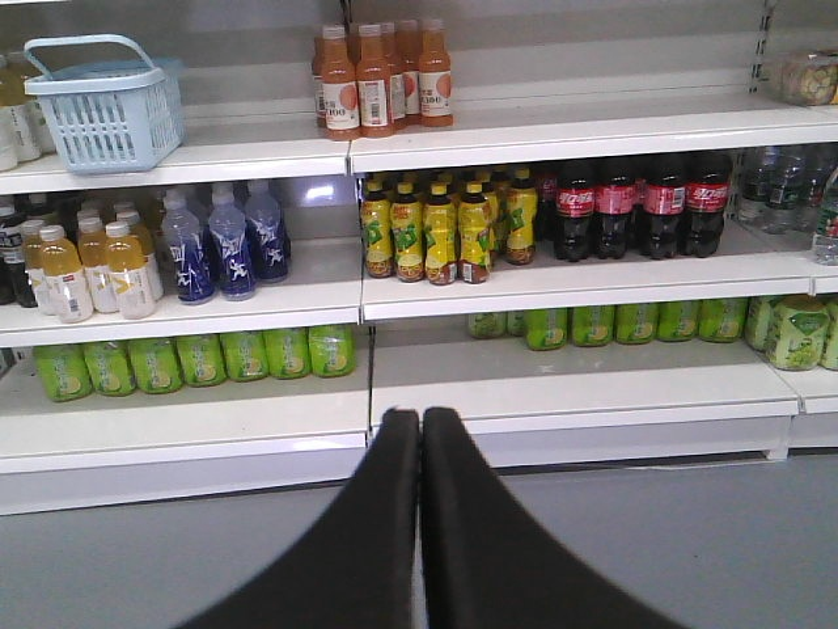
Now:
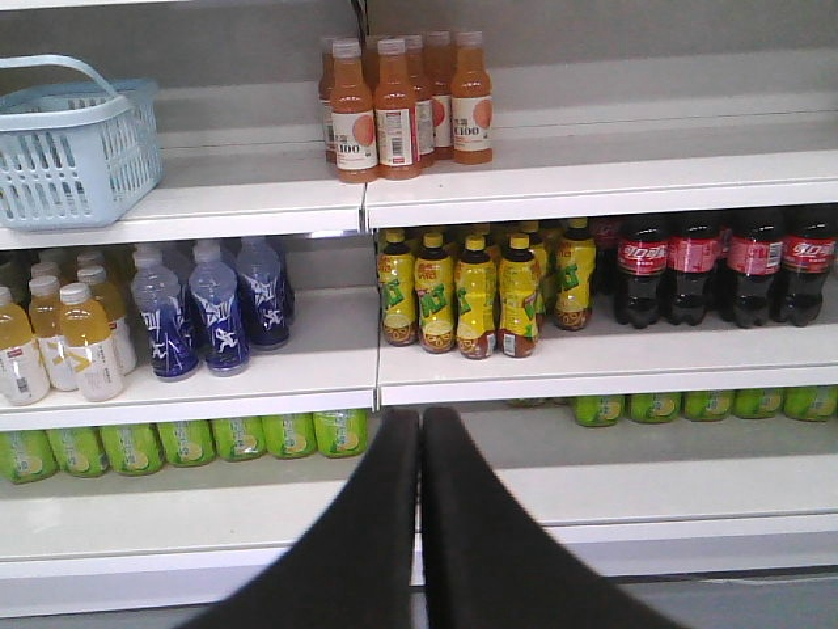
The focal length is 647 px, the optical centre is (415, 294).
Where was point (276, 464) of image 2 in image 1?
[278, 383]
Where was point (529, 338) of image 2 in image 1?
[483, 267]
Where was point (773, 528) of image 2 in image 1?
[680, 419]
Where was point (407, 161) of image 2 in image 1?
[383, 123]
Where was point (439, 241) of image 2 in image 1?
[410, 188]
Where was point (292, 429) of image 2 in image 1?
[291, 352]
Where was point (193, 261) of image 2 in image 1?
[211, 206]
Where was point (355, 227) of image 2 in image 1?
[342, 171]
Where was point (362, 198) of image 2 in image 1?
[347, 150]
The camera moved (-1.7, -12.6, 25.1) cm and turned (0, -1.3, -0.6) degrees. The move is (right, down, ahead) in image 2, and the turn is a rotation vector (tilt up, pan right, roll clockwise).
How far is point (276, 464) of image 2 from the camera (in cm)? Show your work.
In image 1: (278, 383)
Lens distortion: small
Without the rotation = (278, 383) rotated by (0, 1.3, 0.6) degrees = (292, 381)
Parallax in y = 381 - 464 = -83 px
Pixels from centre = 381 - 294 = 87 px
Depth = (focal length · move down - pixels from centre · move ahead) / parallax = (647 · (-12.6) - 87 · 25.1) / (-83) = (-8152.2 - 2183.7) / (-83) = -10335.9 / (-83) = 124.5 cm
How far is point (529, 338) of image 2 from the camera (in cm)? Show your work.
In image 1: (483, 267)
Lens distortion: small
Without the rotation = (483, 267) rotated by (0, 1.3, 0.6) degrees = (498, 268)
Parallax in y = 268 - 338 = -70 px
Pixels from centre = 268 - 294 = -26 px
Depth = (focal length · move down - pixels from centre · move ahead) / parallax = (647 · (-12.6) - (-26) · 25.1) / (-70) = (-8152.2 - (-652.6)) / (-70) = -7499.6 / (-70) = 107.1 cm
